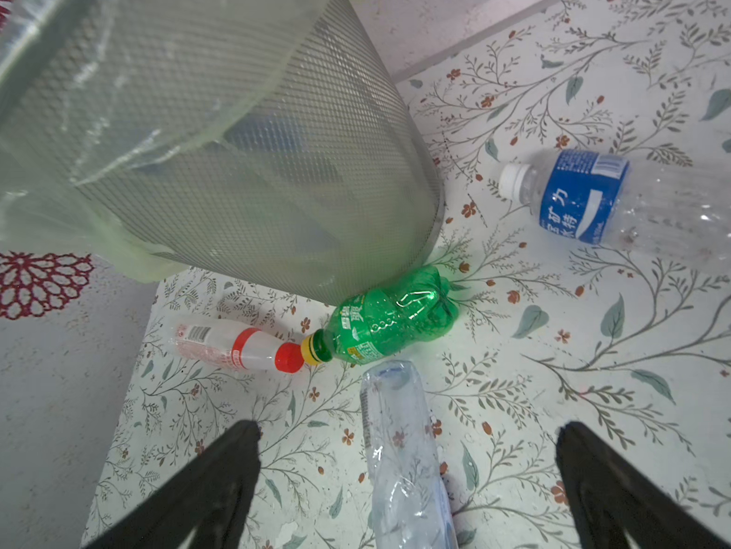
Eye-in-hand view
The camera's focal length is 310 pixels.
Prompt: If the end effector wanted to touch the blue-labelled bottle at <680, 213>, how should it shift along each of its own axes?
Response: 166 millimeters right / 27 millimeters up / 126 millimeters forward

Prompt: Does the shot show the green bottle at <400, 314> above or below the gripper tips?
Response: above

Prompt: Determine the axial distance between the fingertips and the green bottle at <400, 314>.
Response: 165 millimeters

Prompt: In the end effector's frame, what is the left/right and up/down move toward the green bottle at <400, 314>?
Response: 11 millimeters left / 72 millimeters down

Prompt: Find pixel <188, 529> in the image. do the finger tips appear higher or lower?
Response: higher

